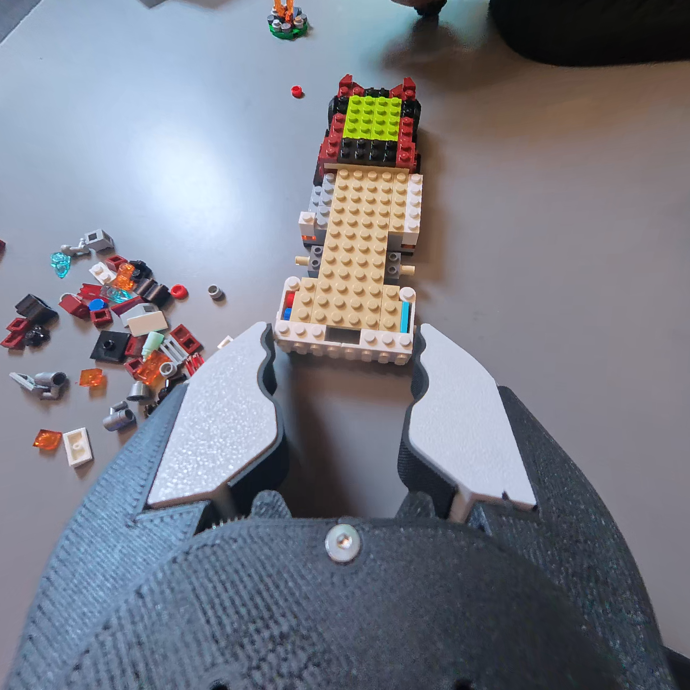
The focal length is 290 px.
Tell me whether pixel (x=346, y=110) is closer to the camera than pixel (x=382, y=472). Answer yes or no.
no
How far from the camera would you say pixel (x=517, y=62) is in cm?
22.1 centimetres
Depth of pixel (x=170, y=524) from the viewer in cm?
5.6 centimetres
What distance separates pixel (x=611, y=210) from the camera in cm?
17.4 centimetres
